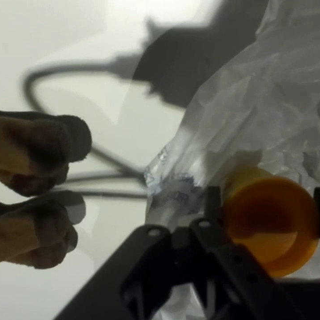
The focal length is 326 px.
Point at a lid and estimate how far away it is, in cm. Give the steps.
Location: (271, 233)
Endpoints: (227, 177), (312, 256)
Apparent span = sqrt((312 - 227)^2 + (256 - 177)^2) = 116 px
Actual span ≈ 5.9 cm
Depth = focal length * actual span / apparent span = 326 * 5.9 / 116 = 16.6 cm
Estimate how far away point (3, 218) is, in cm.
19.3
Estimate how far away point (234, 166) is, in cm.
18.9
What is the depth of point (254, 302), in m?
0.077
